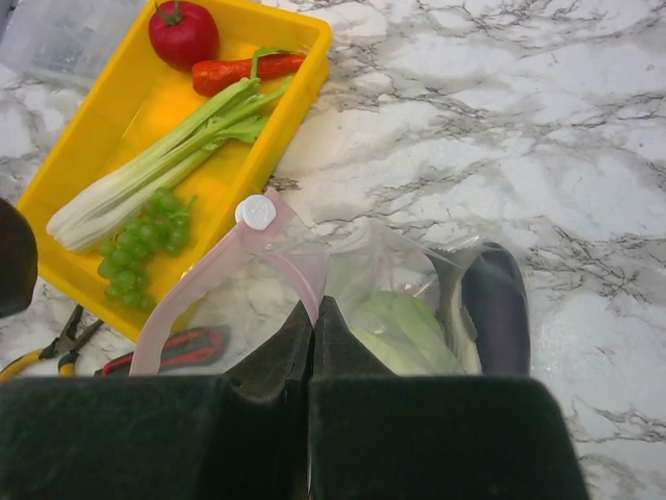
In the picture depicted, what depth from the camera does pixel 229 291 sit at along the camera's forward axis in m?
0.434

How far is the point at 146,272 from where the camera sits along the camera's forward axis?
17.99 inches

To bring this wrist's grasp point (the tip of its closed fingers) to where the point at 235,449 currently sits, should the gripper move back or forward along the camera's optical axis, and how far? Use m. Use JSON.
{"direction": "back", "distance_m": 0.105}

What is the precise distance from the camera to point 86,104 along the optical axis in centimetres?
46.9

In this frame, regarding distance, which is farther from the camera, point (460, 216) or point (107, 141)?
point (107, 141)

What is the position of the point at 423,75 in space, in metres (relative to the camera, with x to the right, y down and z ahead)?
(0.097, -0.195, 0.450)

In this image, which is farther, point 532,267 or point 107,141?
point 107,141

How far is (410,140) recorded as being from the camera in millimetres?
434

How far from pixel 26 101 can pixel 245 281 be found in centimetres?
45.9

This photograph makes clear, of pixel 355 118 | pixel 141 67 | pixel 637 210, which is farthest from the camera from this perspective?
pixel 141 67

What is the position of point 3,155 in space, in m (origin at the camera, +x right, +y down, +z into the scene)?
(-0.468, -0.136, 0.569)

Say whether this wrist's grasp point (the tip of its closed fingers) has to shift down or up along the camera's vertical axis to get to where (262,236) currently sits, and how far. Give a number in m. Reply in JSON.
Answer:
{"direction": "up", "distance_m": 0.026}

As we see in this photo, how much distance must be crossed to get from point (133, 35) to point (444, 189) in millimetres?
404

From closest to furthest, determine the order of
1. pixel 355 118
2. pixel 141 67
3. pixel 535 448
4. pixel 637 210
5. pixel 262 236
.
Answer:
pixel 535 448 → pixel 262 236 → pixel 637 210 → pixel 355 118 → pixel 141 67

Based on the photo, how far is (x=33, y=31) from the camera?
0.607 m

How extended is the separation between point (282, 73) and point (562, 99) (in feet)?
0.991

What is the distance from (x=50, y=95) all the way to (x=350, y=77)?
0.439 metres

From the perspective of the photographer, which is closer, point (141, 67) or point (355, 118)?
point (355, 118)

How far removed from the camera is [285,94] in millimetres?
411

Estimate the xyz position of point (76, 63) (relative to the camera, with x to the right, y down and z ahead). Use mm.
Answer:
(-344, -251, 536)

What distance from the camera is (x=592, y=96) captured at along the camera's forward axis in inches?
15.78

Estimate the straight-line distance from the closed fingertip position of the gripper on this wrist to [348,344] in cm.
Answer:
5.1

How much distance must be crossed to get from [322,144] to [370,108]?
0.067 meters

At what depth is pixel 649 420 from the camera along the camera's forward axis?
324 mm

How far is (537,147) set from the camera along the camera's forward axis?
0.401 meters

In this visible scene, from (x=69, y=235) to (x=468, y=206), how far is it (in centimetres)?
42.1

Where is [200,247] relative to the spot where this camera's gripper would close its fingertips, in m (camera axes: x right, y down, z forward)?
(-0.122, -0.024, 0.236)
